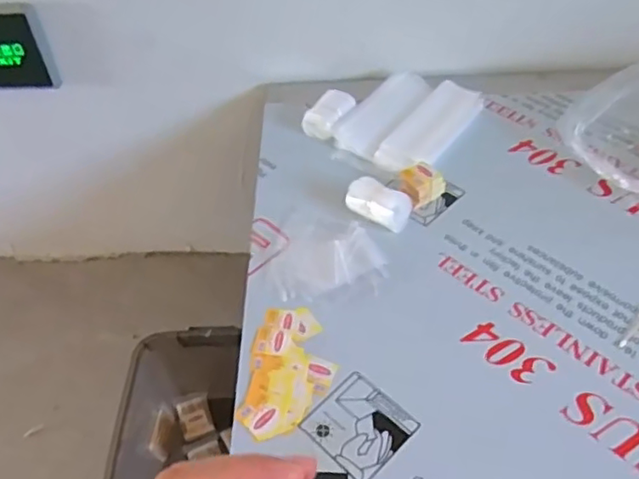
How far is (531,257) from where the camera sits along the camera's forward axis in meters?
0.770

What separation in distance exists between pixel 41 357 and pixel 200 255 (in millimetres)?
392

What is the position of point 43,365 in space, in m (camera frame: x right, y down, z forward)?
(-0.544, 0.249, 1.183)

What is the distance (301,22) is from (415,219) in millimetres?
428

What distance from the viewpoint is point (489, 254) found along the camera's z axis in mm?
775

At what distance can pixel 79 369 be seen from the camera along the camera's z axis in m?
1.196

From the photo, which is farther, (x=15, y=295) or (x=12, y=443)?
(x=15, y=295)

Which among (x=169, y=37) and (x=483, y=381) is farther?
(x=169, y=37)

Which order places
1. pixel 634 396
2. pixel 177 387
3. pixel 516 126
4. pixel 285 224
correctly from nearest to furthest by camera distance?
1. pixel 634 396
2. pixel 285 224
3. pixel 516 126
4. pixel 177 387

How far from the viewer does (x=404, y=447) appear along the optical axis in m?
0.619

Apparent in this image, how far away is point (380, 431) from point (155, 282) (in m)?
0.813

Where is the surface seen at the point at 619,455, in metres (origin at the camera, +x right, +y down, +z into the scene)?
(0.294, 0.212, 0.604)

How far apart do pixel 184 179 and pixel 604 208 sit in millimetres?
793

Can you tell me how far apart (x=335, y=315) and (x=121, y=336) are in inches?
27.01

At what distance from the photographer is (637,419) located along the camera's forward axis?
62.8 centimetres

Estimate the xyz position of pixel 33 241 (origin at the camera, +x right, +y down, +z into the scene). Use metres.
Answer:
(-0.637, 0.005, 1.336)

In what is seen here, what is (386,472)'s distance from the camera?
604 mm

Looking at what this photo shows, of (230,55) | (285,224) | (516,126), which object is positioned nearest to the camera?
(285,224)

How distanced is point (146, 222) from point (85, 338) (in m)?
0.276

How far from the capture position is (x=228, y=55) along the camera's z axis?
104.4cm

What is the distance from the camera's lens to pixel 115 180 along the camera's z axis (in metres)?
1.269

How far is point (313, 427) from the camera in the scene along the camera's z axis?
639mm

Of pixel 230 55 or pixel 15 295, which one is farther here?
pixel 15 295
